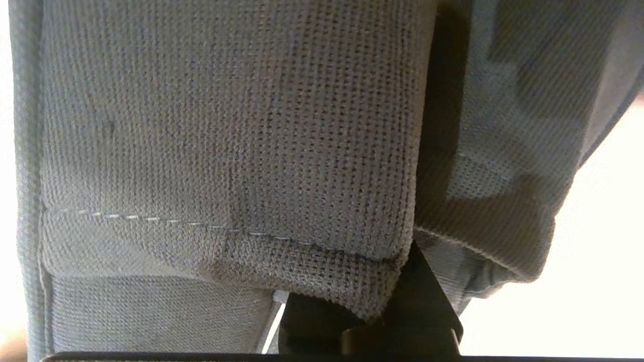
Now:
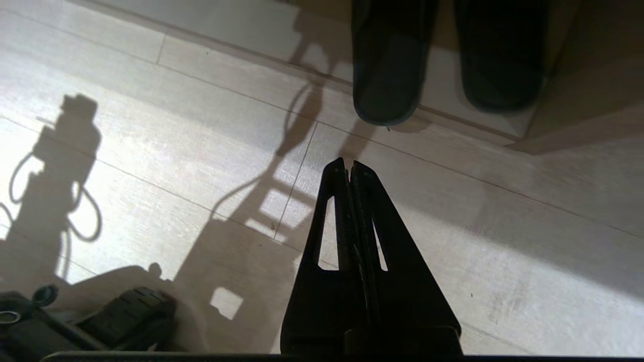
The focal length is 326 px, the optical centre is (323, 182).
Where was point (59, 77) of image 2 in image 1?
out of view
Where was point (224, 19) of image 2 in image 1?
out of view
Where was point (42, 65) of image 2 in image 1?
out of view
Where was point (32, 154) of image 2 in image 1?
out of view
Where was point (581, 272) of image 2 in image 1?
out of view
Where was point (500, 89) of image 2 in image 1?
out of view
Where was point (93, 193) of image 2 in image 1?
out of view
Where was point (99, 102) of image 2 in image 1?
out of view
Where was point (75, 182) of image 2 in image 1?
out of view
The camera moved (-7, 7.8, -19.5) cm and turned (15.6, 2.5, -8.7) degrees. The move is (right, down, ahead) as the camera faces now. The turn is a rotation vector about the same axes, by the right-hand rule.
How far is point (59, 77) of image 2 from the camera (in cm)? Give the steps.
Match in image 1: out of view, so can't triangulate
Depth ≈ 60.0 cm
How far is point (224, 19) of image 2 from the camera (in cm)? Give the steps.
Match in image 1: out of view, so can't triangulate
Depth ≈ 44.3 cm
